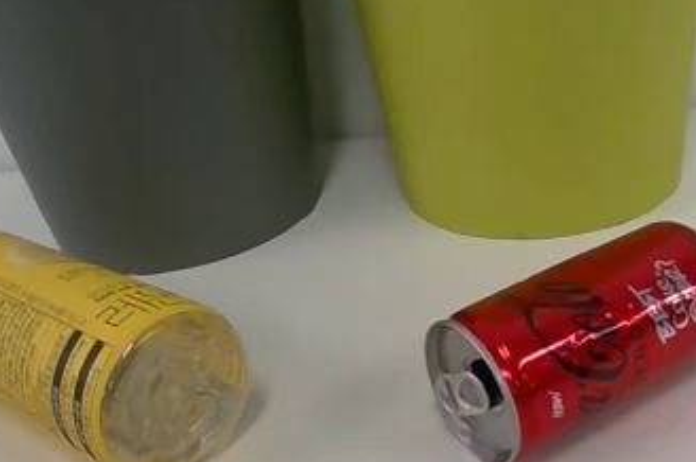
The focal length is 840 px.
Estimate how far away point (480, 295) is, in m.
0.38
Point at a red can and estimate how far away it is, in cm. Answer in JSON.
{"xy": [512, 374], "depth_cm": 25.3}
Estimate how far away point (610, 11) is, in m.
0.36
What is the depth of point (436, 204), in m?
0.44
